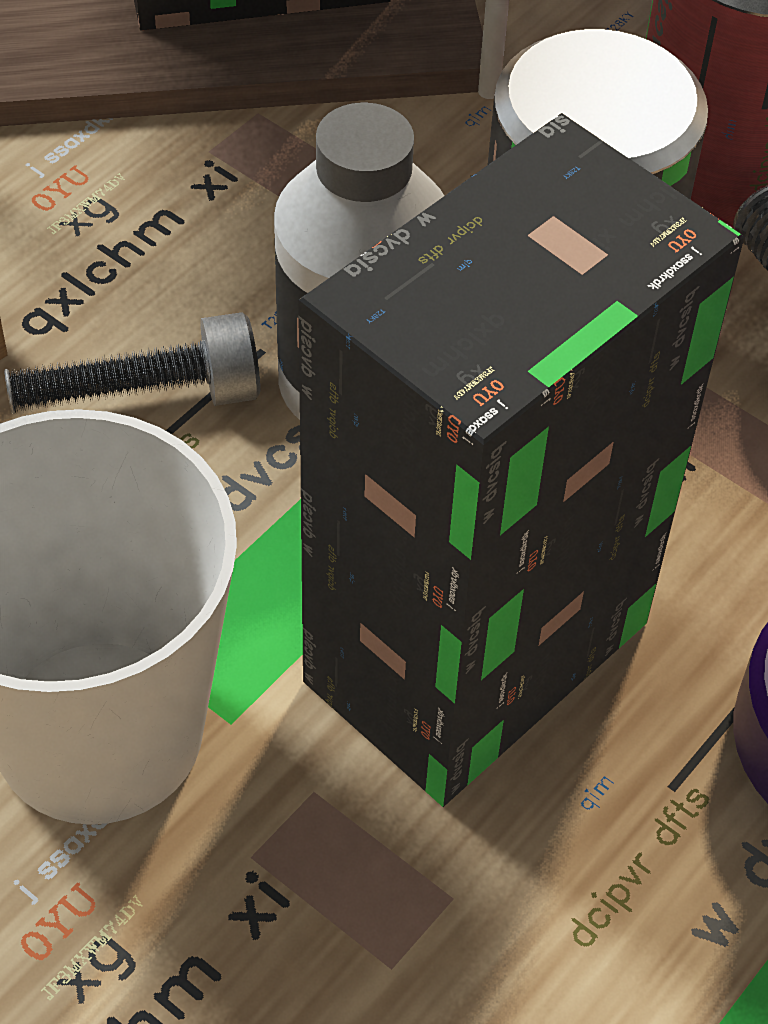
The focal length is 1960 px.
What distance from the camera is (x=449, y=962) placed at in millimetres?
566

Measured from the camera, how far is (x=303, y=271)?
61.8cm

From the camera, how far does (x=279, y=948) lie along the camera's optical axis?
56.7cm

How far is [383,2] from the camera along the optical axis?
31.14 inches

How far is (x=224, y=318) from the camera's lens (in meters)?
0.669

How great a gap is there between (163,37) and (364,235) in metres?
0.214

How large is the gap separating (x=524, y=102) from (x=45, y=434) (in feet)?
0.587

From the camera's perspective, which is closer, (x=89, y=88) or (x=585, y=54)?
(x=585, y=54)

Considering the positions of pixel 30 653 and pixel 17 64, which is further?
pixel 17 64

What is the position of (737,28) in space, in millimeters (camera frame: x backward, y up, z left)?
(-659, 162, -119)

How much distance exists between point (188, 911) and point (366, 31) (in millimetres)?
375

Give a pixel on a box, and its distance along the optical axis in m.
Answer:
[500, 445], 0.456 m

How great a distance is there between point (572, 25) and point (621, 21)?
2.1 centimetres

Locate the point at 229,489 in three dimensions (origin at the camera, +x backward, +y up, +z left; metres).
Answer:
(-0.663, 0.008, 0.052)

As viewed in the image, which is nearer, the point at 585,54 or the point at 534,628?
the point at 534,628

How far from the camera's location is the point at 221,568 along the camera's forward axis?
53.0cm

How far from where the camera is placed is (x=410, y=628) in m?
0.536

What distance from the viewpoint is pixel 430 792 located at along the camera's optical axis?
1.951 feet
